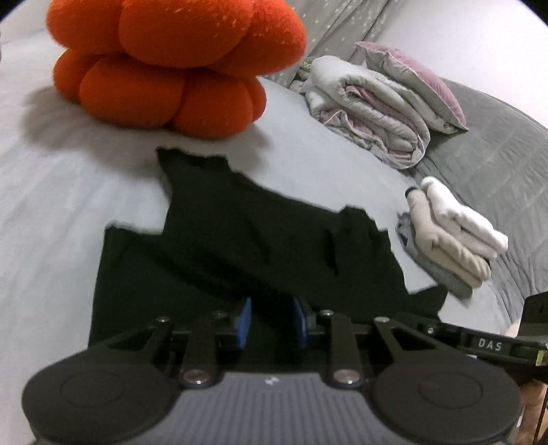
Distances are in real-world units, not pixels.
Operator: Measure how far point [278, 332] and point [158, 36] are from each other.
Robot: ~24.9 cm
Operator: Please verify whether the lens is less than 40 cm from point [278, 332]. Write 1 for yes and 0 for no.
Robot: 1
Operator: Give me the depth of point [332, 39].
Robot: ~157.3 cm
